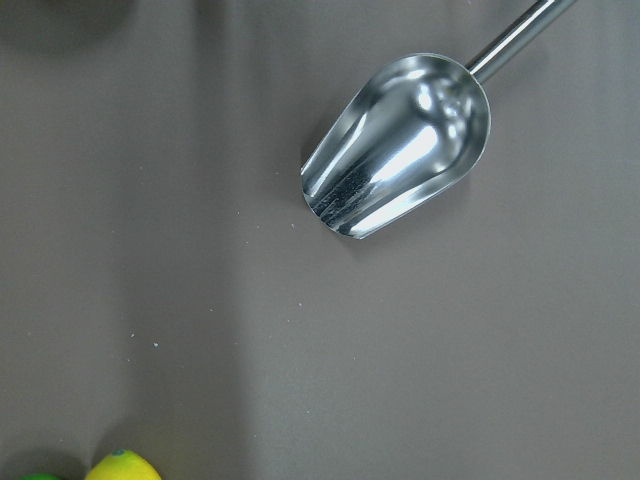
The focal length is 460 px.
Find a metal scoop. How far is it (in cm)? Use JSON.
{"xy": [410, 135], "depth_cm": 34.4}
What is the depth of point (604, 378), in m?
0.379
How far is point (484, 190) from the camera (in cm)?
37.1
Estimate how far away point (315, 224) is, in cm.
36.8
